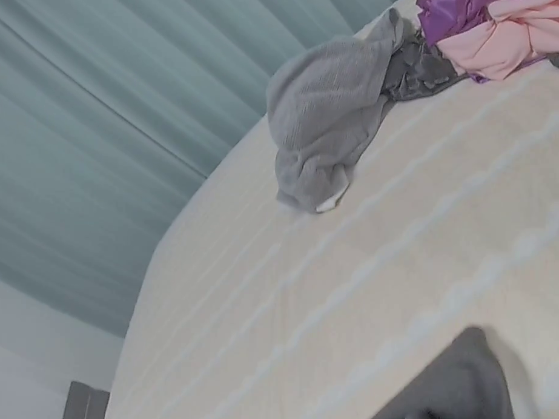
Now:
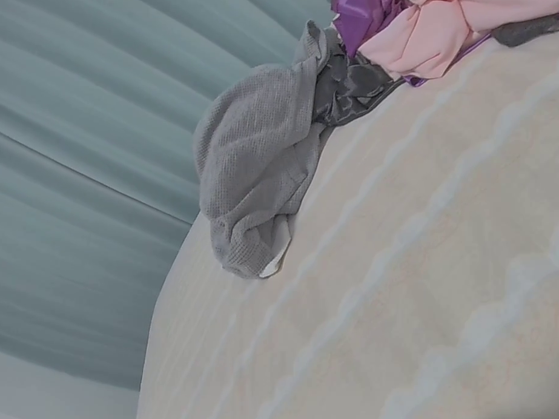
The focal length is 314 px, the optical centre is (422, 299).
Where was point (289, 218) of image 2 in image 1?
[348, 168]
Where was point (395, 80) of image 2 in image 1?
[459, 74]
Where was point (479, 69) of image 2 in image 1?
[535, 81]
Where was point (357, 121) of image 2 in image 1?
[421, 100]
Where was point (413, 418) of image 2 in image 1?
[471, 301]
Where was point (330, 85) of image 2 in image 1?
[401, 66]
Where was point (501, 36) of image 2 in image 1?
[555, 60]
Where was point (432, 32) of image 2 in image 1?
[502, 45]
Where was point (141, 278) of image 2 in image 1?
[143, 220]
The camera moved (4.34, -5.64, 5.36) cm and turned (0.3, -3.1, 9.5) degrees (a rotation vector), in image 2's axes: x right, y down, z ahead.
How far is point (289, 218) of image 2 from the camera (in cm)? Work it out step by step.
Match in image 1: (348, 168)
Lens distortion: too large to triangulate
Depth by eye ≈ 30.9 cm
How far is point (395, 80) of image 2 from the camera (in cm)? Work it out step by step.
Match in image 1: (459, 74)
Lens distortion: too large to triangulate
Depth by eye ≈ 26.9 cm
